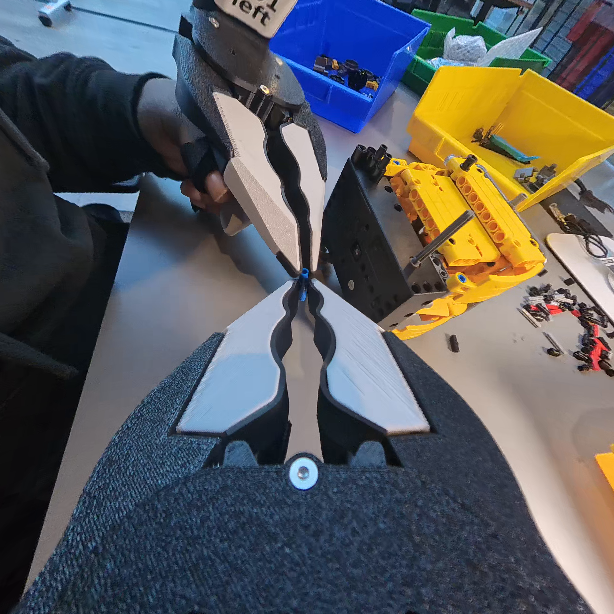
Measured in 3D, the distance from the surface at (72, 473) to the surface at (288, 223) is 6.9 inches.
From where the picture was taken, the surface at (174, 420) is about 2.6 inches away.
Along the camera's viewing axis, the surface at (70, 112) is 7.5 inches out.
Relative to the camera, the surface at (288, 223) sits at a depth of 5.2 inches.
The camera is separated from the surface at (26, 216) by 6.3 inches.
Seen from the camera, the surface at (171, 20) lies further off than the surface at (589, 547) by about 81.7 inches.
